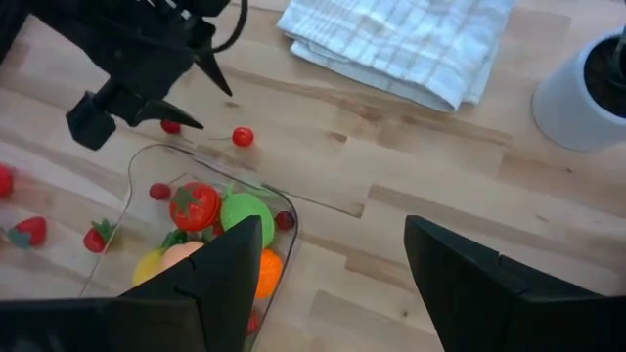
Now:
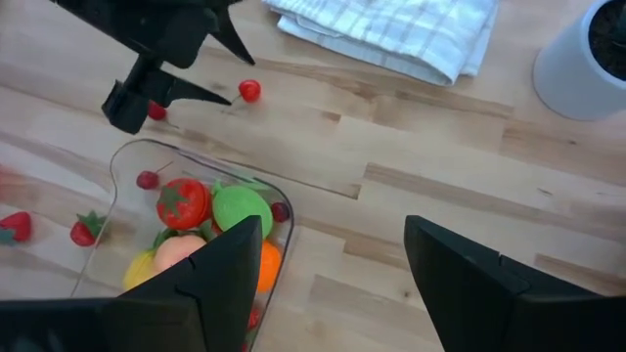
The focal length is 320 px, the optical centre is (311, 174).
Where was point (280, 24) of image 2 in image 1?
[292, 49]
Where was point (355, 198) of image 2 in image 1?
[358, 216]
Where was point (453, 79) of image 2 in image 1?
[456, 107]
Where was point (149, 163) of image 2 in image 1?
[163, 172]
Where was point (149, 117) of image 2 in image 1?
[163, 130]
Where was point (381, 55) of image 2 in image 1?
[388, 81]
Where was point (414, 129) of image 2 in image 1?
[417, 152]
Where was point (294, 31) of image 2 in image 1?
[306, 56]
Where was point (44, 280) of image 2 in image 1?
[54, 283]
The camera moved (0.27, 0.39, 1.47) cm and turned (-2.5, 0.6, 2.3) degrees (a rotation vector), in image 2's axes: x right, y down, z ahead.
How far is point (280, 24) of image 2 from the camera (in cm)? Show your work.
Match in image 1: (292, 49)
Lens distortion: small
Without the rotation = (292, 49) rotated by (2.5, -0.6, -2.3) degrees = (283, 33)
Disparity in y = 33 − 24 = 9 px, too small to triangulate
Depth by eye ≈ 37.0 cm
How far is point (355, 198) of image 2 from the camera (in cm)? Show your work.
Match in image 1: (358, 216)
Lens distortion: small
Without the rotation = (358, 216) rotated by (2.5, -0.6, -2.3) degrees = (356, 200)
Disparity in y = 200 − 198 = 2 px, too small to triangulate
Depth by eye ≈ 34.5 cm
